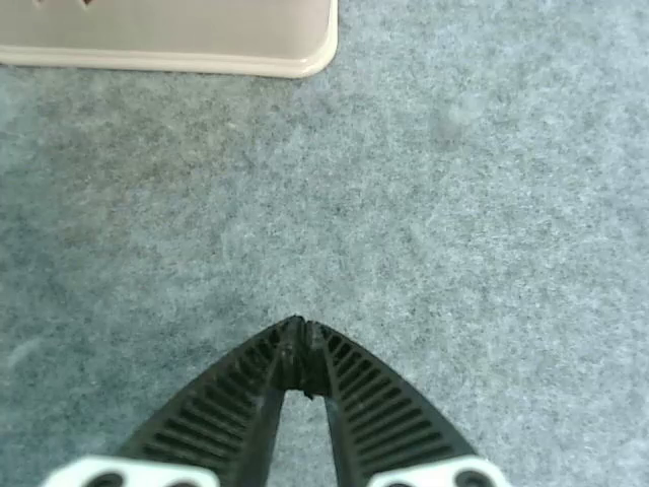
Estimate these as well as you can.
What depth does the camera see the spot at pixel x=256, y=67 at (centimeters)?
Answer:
Maybe 18.1 centimeters.
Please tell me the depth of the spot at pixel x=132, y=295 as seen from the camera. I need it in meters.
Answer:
Looks like 0.152 meters.
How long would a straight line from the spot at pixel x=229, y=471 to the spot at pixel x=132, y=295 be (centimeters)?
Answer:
Estimated: 9.2 centimeters.
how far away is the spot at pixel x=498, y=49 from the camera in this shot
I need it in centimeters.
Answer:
Estimated at 19.5 centimeters.
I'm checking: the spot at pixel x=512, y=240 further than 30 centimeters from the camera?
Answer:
Nope.
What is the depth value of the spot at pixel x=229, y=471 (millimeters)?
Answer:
Roughly 77 millimeters.
